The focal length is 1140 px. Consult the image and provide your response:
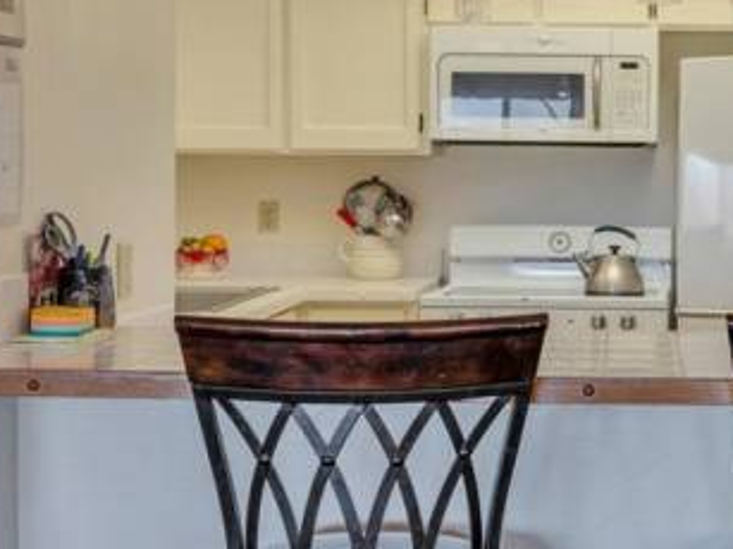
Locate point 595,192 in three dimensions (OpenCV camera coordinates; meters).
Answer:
(0.83, -0.30, 4.06)

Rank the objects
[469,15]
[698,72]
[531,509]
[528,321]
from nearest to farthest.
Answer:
[528,321] → [531,509] → [469,15] → [698,72]

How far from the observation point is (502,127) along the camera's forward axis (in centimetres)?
364

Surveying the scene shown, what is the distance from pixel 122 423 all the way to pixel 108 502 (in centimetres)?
14

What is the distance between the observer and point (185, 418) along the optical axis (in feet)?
6.65

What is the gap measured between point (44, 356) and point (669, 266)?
255 centimetres

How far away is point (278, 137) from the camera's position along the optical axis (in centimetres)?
388

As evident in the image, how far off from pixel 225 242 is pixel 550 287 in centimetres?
121

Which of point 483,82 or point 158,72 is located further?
point 483,82

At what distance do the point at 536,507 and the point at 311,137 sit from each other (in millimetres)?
2165

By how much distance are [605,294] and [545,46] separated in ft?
2.70

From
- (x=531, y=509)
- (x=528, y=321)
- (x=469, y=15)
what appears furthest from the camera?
(x=469, y=15)

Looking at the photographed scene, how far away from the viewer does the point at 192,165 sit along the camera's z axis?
14.2 feet

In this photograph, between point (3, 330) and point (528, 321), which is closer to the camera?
point (528, 321)

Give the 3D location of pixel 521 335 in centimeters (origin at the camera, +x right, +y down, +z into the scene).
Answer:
(19, 7, 136)

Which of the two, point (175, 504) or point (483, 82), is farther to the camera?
point (483, 82)

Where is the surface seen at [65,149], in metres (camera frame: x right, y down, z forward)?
(-0.54, -0.23, 2.22)

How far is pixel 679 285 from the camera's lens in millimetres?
3279

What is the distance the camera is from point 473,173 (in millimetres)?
4148

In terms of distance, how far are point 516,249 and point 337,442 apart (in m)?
2.67

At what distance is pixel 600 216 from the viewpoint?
13.3ft

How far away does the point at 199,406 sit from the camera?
4.73ft

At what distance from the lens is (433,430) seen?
193 cm
